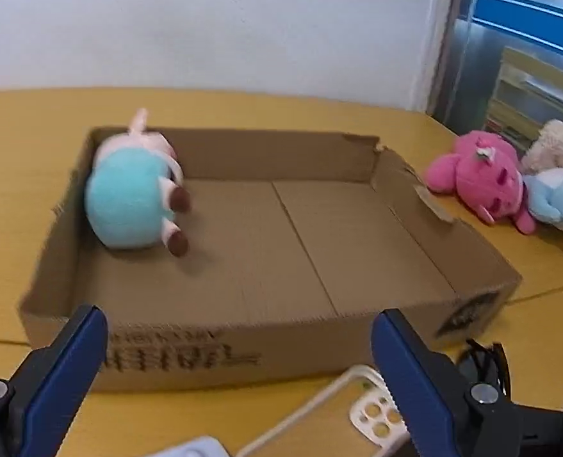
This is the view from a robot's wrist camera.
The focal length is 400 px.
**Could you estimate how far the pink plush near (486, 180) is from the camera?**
Maybe 582 mm.

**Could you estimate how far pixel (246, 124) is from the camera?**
Maybe 781 mm.

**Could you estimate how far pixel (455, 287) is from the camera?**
Maybe 441 mm.

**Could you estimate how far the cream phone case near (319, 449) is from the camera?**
Maybe 263 mm.

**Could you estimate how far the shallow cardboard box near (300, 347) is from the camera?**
Maybe 281 mm.

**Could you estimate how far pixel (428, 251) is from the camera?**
Maybe 489 mm.

